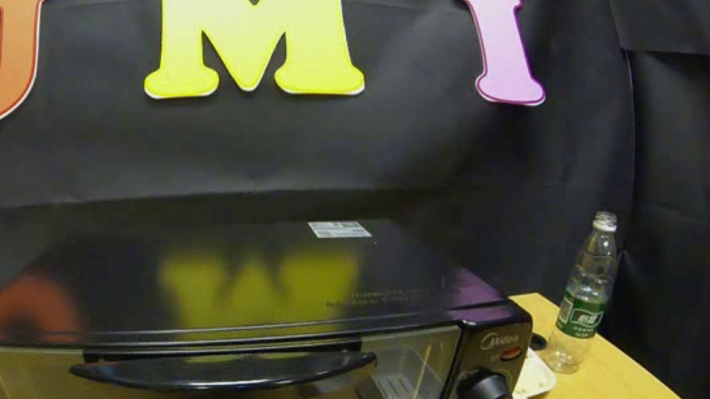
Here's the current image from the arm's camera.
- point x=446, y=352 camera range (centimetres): 19.3
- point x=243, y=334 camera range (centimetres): 16.1
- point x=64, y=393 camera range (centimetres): 13.4
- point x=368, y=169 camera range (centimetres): 63.6
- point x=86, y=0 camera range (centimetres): 47.2
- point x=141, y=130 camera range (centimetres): 52.0
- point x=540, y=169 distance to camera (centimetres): 74.7
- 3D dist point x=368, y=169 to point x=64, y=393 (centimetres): 54.5
